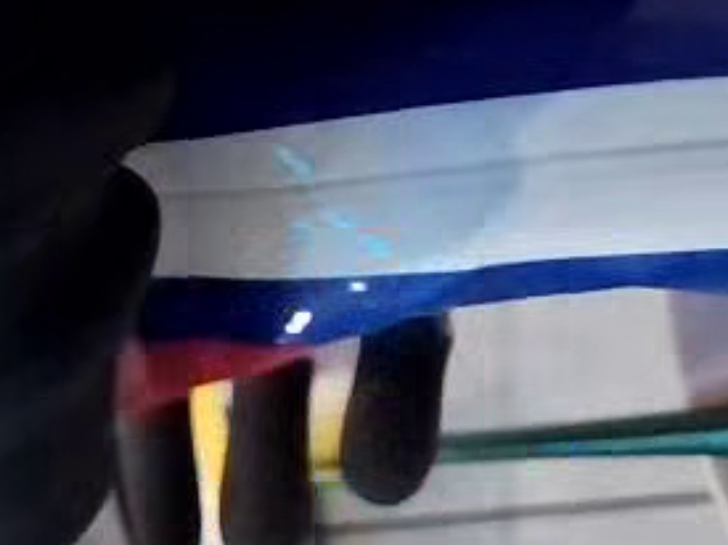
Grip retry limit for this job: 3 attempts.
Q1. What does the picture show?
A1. Dark, finger-like shapes are seen close up beside a shiny blue and white striped surface, with bits of red, yellow and green below it.

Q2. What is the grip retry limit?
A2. 3 attempts

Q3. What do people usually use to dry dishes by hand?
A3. A dish towel

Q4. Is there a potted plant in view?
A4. No, there isn't.

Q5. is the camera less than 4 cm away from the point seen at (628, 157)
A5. no

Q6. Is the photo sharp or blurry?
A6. Blurry

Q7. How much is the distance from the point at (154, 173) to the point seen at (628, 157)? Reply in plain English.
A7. Going straight from the point at (154, 173) to the point seen at (628, 157) covers 6 cm.

